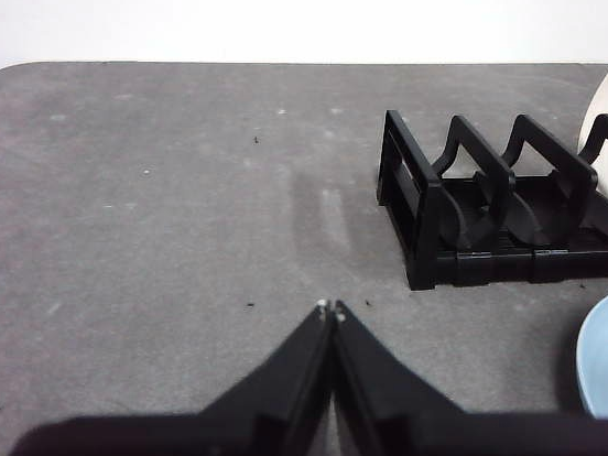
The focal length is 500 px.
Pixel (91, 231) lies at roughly 15 in from the camera.
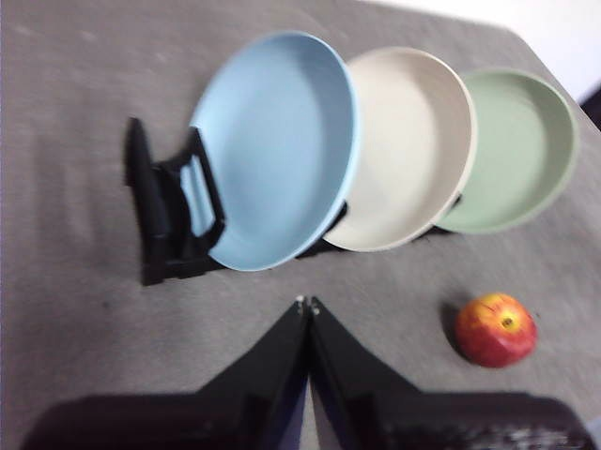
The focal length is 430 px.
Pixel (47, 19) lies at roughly 19 in from the camera.
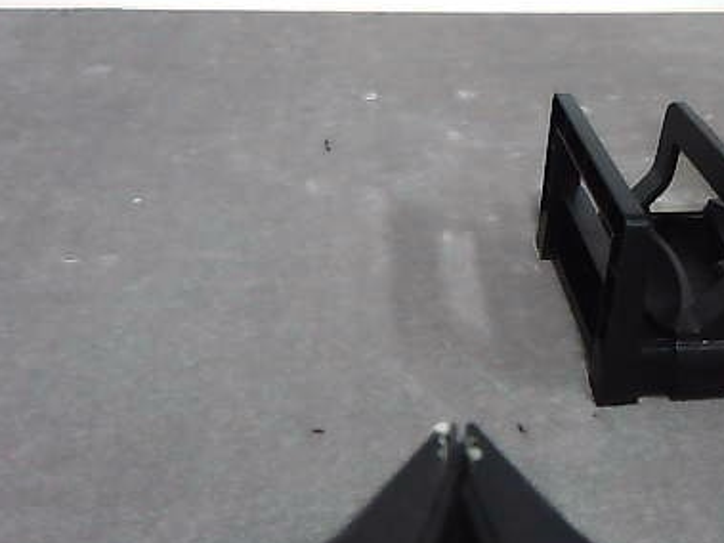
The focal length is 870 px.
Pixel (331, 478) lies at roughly 11 in from the camera.
